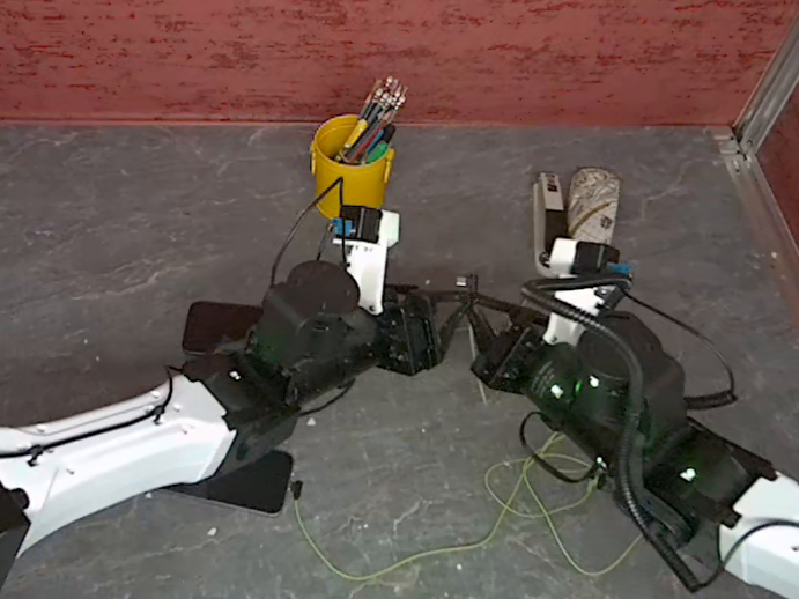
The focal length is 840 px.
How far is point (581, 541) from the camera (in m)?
0.871
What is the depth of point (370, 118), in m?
1.043
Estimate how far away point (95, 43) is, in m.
1.159
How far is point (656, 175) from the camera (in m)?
1.198
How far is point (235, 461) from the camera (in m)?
0.624
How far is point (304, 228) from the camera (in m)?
1.131
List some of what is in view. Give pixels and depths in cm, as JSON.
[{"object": "pens and pencils bunch", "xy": [370, 138], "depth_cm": 105.1}]
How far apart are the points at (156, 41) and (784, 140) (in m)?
0.906
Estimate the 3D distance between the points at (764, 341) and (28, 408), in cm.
88.3
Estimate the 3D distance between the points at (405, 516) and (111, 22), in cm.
72.6
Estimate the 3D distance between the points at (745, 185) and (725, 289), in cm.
22.5
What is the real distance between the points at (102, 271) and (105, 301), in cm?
4.8
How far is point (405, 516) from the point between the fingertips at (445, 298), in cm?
25.2
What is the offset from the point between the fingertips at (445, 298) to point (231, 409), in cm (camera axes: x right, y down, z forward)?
-18.5, 5.9, -19.3
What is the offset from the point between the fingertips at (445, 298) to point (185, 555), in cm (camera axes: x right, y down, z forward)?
-25.8, 26.9, 5.6
